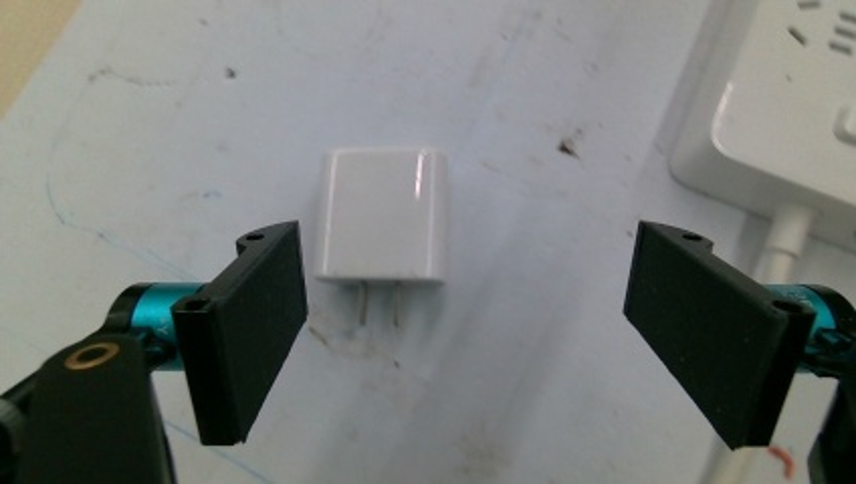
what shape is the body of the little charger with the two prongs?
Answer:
boxy with rounded edges
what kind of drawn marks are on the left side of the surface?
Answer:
thin, wavy blue lines
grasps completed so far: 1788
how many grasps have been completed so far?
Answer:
1788 grasps have been completed so far.
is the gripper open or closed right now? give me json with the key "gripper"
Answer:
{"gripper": "open"}
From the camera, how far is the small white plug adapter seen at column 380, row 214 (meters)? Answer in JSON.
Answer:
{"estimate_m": 0.158}
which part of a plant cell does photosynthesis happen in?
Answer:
the chloroplast
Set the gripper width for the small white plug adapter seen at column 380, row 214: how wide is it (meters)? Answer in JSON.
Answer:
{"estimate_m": 0.045}
